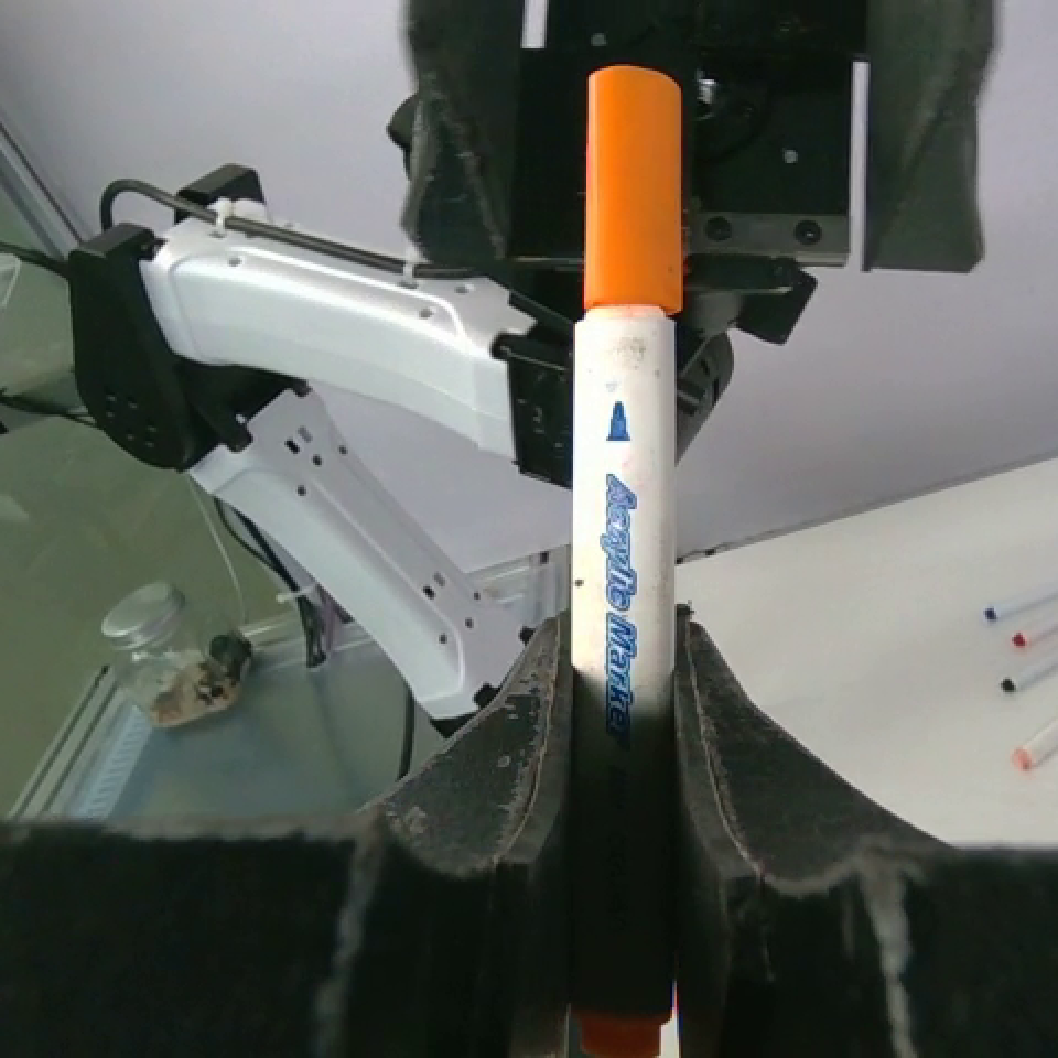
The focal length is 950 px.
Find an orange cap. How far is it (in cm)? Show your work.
Pixel: (633, 133)
Edge pixels: (633, 67), (633, 305)
Apparent size = 305 - 67 = 238 px
True size ≈ 3.0 cm
Distance from the camera = focal length * true size / apparent size = 950 * 3.0 / 238 = 12.0 cm
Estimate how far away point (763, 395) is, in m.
0.806
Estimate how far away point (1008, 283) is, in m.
0.753
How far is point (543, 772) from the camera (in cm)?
8.8
